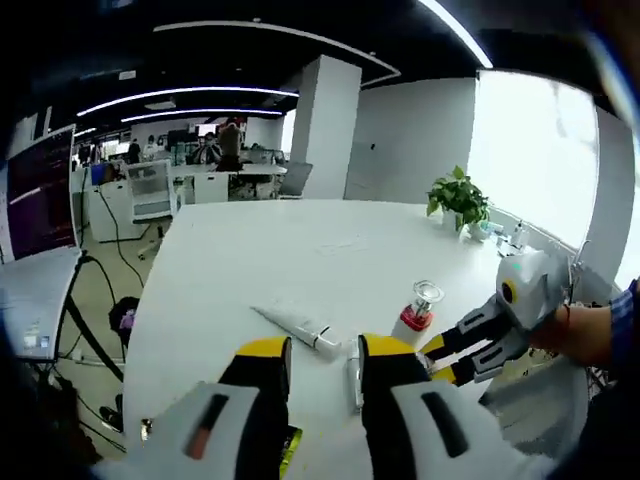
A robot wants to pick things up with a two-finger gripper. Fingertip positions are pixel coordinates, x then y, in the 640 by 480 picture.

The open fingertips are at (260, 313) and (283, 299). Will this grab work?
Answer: No

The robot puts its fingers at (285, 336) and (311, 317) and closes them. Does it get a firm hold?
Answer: Yes

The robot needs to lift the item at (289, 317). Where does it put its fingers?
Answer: [[277, 331], [310, 313]]

